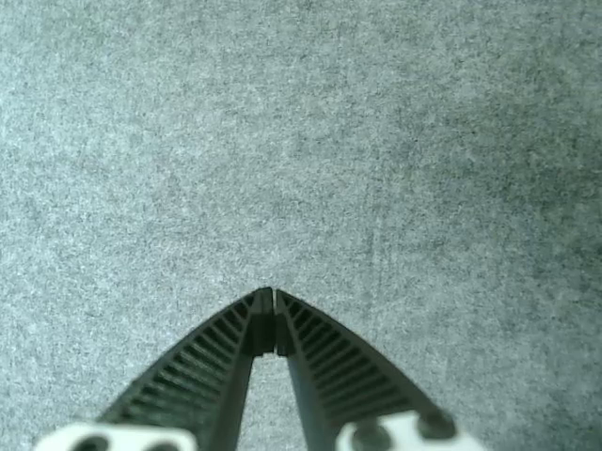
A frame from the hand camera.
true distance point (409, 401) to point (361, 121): 23.4 centimeters
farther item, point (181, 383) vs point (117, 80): Point (117, 80)
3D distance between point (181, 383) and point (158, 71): 29.7 centimeters
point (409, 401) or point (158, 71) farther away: Point (158, 71)
